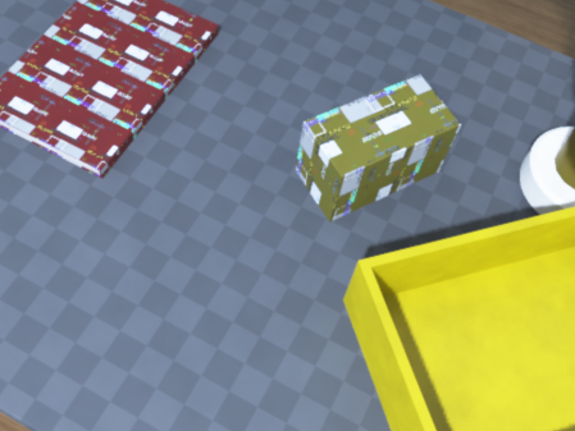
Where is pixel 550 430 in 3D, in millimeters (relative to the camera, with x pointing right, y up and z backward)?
(206, -168, -566)

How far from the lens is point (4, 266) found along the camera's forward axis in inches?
23.51

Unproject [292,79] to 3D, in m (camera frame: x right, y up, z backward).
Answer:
(0.005, 0.140, -0.723)

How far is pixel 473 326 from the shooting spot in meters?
0.60

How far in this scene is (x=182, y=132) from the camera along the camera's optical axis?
67.9cm

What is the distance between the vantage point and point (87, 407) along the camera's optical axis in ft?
1.80

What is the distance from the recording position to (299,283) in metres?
0.61

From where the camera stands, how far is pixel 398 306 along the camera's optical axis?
60.6 cm

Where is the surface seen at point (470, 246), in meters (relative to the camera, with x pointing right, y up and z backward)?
(0.145, -0.024, -0.565)

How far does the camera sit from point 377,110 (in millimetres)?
612

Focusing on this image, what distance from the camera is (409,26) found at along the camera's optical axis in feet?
2.54

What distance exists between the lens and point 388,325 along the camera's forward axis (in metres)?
0.52
